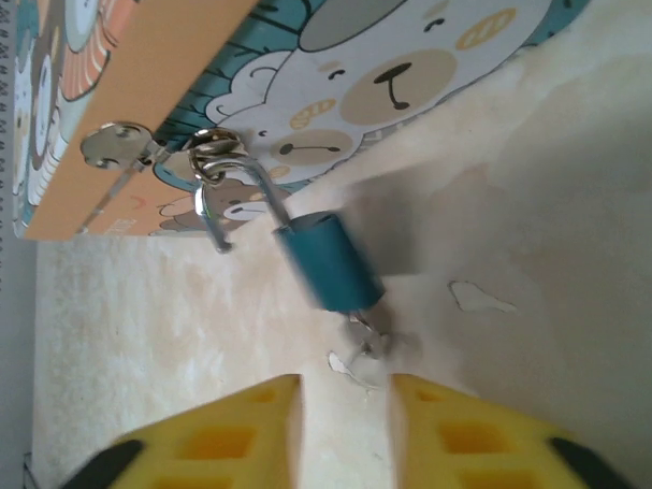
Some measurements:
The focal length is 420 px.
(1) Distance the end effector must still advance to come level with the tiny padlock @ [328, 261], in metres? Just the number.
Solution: 0.019
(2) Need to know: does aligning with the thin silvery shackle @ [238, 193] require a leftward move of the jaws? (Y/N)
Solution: Y.
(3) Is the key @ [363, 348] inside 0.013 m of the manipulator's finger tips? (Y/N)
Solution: N.
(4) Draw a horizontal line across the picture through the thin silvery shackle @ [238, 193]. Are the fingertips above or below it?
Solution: Below.
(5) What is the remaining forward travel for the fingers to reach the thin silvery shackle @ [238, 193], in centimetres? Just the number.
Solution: 6.1
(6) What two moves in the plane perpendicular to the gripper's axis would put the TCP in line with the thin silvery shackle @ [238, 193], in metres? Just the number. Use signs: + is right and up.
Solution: (-0.034, 0.025)
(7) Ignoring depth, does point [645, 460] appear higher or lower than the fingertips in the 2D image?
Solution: Lower.
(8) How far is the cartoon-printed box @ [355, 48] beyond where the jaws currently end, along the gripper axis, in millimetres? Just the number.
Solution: 19
